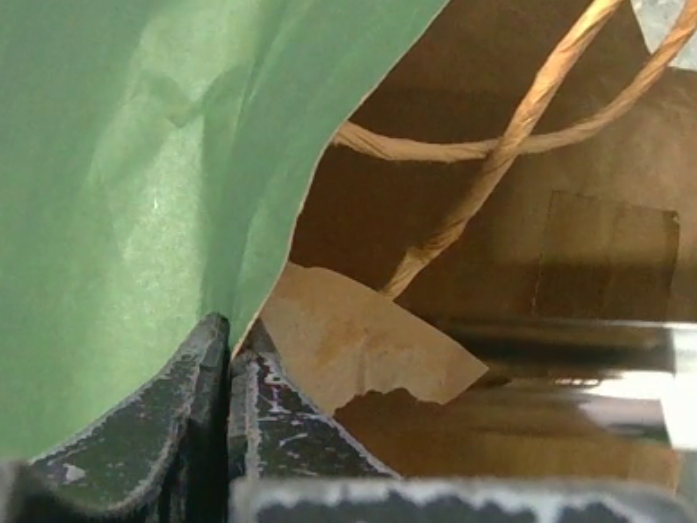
> How far away from the viewer does the surface at (x=61, y=47) sit (inches)? A rough figure will do. Reply in plain English.
Estimated at 9 inches.
> Quick sanity check: the surface at (x=649, y=144) more than 20 inches out from the camera?
No
> From where the camera is, is the surface at (x=696, y=230) the more distant one compared to the surface at (x=270, y=29)?
Yes
> I need to know if the surface at (x=97, y=45) is closer than 4 inches to the camera.
No
> What's the distance to the surface at (x=525, y=232) from the camera position (inches)? A rough figure will do. Reply in plain English.
Around 9 inches.
> Give me the range from the camera to the surface at (x=88, y=8). Report lengths in inches. A rough figure will do. Reply in plain English.
The camera is 9 inches from the surface at (x=88, y=8).
